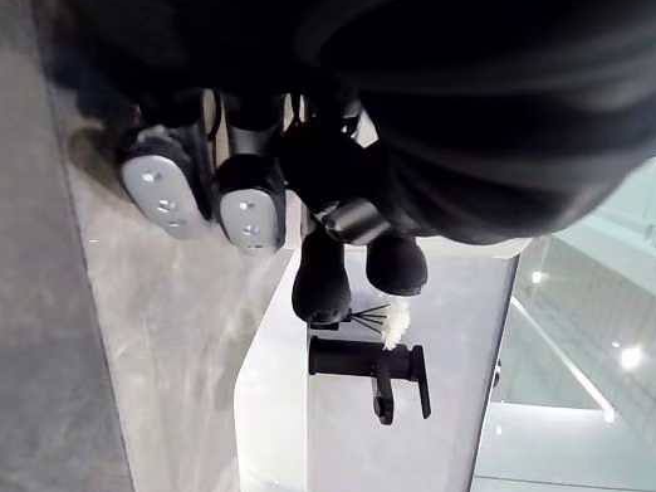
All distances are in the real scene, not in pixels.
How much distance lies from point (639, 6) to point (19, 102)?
0.09 metres

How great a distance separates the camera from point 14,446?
7.1 centimetres

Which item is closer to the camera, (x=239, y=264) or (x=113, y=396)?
(x=113, y=396)

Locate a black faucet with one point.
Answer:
(375, 370)

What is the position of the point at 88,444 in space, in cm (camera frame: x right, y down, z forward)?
(-5.9, 4.9, 8.8)

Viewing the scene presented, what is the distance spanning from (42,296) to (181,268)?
0.146 ft

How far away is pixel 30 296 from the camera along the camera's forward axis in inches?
2.79

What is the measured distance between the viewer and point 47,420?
0.08 metres

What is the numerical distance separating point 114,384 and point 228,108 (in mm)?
74

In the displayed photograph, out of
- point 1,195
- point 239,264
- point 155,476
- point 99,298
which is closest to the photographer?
point 1,195

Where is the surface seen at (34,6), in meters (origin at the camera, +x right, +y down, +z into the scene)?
(-0.050, -0.041, 0.064)

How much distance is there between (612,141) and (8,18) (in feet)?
0.30

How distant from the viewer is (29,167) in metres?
0.07

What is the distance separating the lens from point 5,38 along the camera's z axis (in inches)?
2.38

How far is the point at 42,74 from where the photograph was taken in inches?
2.62

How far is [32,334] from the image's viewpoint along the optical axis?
0.237 feet

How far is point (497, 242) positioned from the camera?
6.9 centimetres
